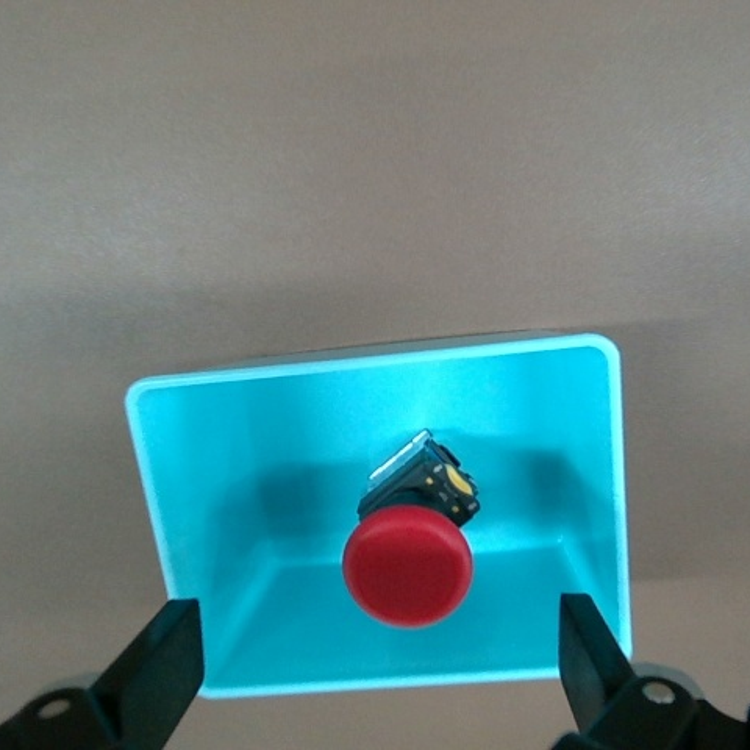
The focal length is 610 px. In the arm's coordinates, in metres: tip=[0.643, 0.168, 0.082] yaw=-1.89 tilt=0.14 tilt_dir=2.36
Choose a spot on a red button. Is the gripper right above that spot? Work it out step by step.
Red button: pixel (408, 558)
Going straight down, the gripper lands at: (388, 588)
Gap right in the image ~ 0.006 m
Gap up in the image ~ 0.009 m
Image right, in the arm's axes = (cos(yaw), sin(yaw)) = (cos(-1.89), sin(-1.89)) = (-0.314, -0.949)
Image up, in the arm's axes = (-sin(yaw), cos(yaw)) = (0.949, -0.314)
Move = gap right * image right + gap up * image up = 0.006 * (-0.314, -0.949) + 0.009 * (0.949, -0.314) = (0.007, -0.009) m
Goal = tip + move = (0.643, 0.168) + (0.007, -0.009) = (0.650, 0.159) m
Distance to move = sqrt(0.007**2 + (-0.009)**2) = 0.011 m
Lined up (within 0.02 m)? 0.011 < 0.02, so yes
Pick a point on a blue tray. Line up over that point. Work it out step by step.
Blue tray: pixel (258, 453)
Going straight down, the gripper lands at: (388, 588)
Gap right in the image ~ -0.062 m
Gap up in the image ~ 0.015 m
Image right, in the arm's axes = (cos(yaw), sin(yaw)) = (cos(-1.89), sin(-1.89)) = (-0.314, -0.949)
Image up, in the arm's axes = (-sin(yaw), cos(yaw)) = (0.949, -0.314)
Move = gap right * image right + gap up * image up = -0.062 * (-0.314, -0.949) + 0.015 * (0.949, -0.314) = (0.034, 0.054) m
Goal = tip + move = (0.643, 0.168) + (0.034, 0.054) = (0.677, 0.222) m
Distance to move = sqrt(0.034**2 + 0.054**2) = 0.064 m
Lined up already (within 0.02 m)? 0.064 >= 0.02, so no
